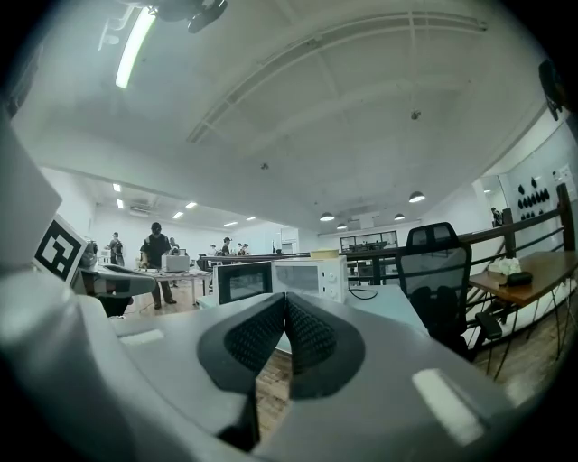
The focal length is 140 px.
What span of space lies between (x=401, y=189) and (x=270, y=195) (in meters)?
4.531

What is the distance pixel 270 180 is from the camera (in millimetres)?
4082

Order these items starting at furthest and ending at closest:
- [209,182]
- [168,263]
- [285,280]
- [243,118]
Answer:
[209,182], [243,118], [168,263], [285,280]

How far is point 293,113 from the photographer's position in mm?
2209

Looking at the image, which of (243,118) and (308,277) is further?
(243,118)

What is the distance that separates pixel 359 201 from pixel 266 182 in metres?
3.663

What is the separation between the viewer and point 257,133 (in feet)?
8.602

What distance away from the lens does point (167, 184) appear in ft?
6.915

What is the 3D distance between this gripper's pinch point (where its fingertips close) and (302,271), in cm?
102.8

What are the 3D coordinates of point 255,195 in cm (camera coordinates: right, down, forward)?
(-86.4, -88.8, 375.4)

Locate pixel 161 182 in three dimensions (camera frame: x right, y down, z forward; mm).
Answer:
(-2366, -840, 2009)

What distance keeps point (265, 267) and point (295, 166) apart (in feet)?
11.011

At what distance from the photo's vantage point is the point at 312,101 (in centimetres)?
196.3

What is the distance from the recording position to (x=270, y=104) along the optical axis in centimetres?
201.6

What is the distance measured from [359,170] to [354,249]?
12.124 ft

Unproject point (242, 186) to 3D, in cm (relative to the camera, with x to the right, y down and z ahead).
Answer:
(-114.2, -107.0, 345.1)

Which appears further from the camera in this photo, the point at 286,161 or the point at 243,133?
the point at 286,161

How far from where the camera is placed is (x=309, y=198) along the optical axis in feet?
16.730

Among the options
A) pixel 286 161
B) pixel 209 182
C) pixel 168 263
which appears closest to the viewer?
pixel 168 263

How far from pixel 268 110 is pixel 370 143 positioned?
7.722ft

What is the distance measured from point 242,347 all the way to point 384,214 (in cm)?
690.5

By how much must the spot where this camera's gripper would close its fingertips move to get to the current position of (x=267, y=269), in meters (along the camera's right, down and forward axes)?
(-0.109, 0.218, 0.745)

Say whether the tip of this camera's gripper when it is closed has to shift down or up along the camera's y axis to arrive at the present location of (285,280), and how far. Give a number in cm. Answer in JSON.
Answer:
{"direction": "down", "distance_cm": 35.2}

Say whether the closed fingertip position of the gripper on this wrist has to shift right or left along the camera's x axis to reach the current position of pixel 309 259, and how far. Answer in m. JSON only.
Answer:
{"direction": "right", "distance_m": 0.149}

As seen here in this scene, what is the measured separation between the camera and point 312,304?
0.085m

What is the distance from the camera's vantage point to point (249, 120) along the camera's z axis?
7.543 ft

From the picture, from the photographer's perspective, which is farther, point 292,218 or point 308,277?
point 292,218
